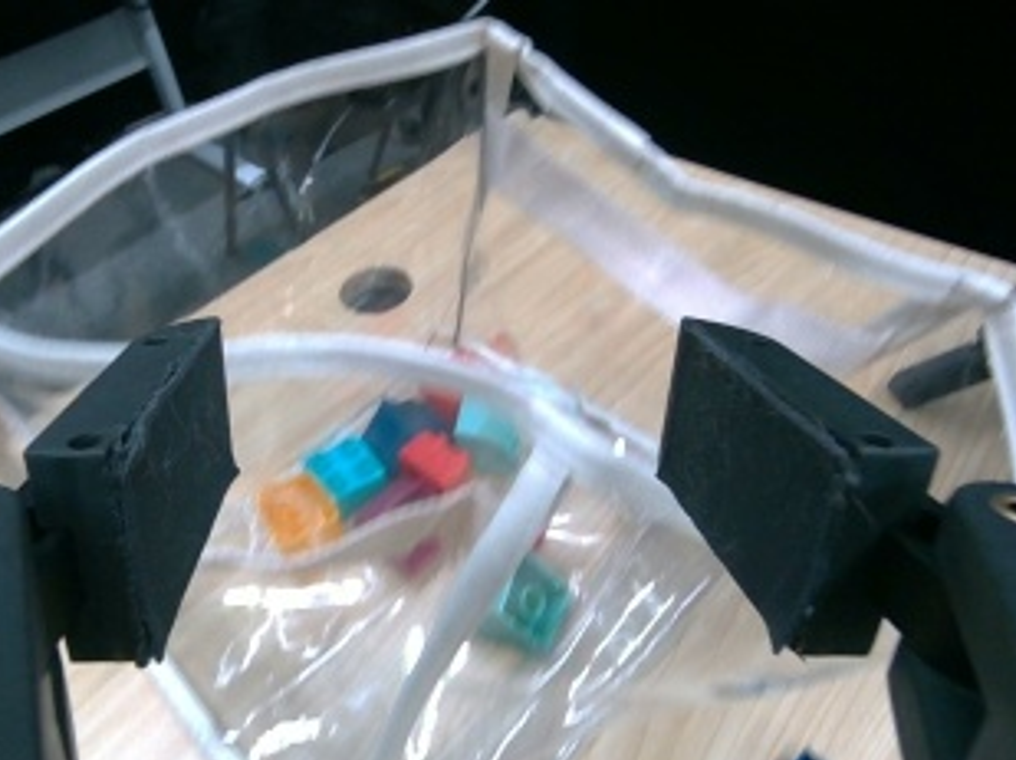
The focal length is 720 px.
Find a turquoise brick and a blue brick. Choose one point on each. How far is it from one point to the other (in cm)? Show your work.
Turquoise brick: pixel (527, 620), depth ~ 31.1 cm
Blue brick: pixel (346, 468), depth ~ 36.0 cm
Offset in the image plane ~ 10.3 cm
Depth offset = 36.0 - 31.1 = 4.9 cm
Total distance = sqrt(offset in the image plane**2 + depth offset**2) = sqrt(10.3**2 + 4.9**2) = 11.4 cm
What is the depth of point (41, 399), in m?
0.197
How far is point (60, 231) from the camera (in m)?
0.219
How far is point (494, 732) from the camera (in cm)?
28.4
